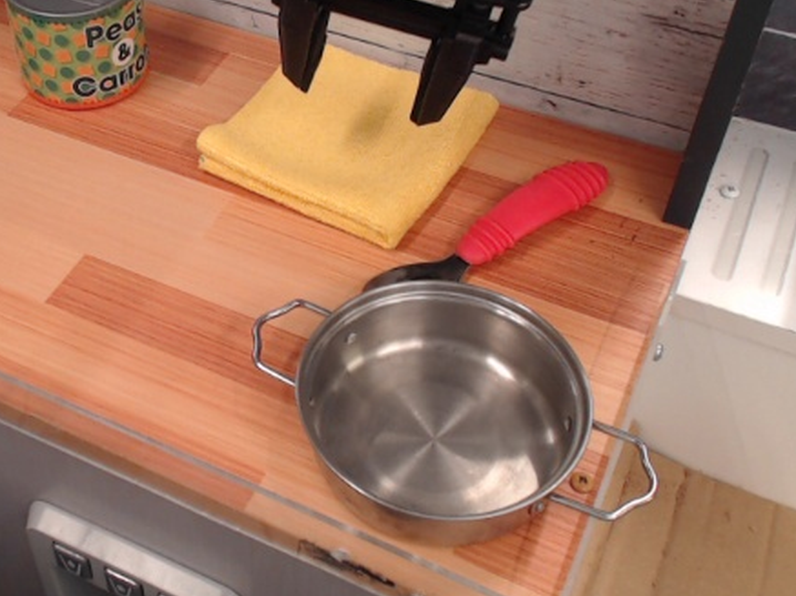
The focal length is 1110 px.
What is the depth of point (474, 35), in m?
0.423
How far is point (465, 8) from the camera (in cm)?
42.7
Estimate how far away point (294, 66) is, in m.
0.459
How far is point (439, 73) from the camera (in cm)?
43.8
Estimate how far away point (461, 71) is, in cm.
43.4
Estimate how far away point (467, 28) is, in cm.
42.5
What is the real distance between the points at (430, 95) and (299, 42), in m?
0.057
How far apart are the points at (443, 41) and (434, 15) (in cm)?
1.3
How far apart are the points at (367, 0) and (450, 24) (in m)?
0.034
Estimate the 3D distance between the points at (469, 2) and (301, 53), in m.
0.070
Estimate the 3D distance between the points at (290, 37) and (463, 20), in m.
0.069
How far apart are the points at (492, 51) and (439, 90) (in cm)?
2.5
